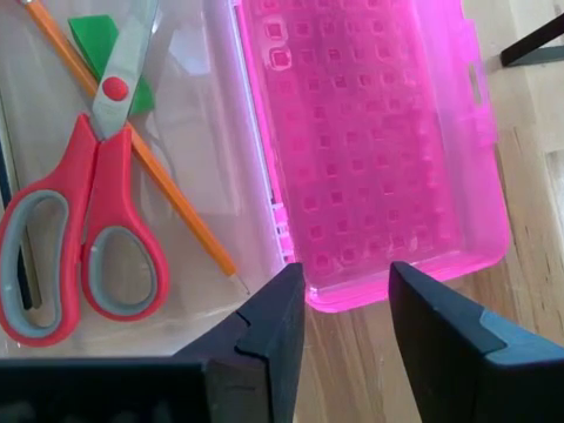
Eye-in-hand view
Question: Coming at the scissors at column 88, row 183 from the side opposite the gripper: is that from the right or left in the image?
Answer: left

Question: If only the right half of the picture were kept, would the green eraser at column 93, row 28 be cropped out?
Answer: yes

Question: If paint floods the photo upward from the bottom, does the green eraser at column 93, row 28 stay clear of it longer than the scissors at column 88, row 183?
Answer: yes

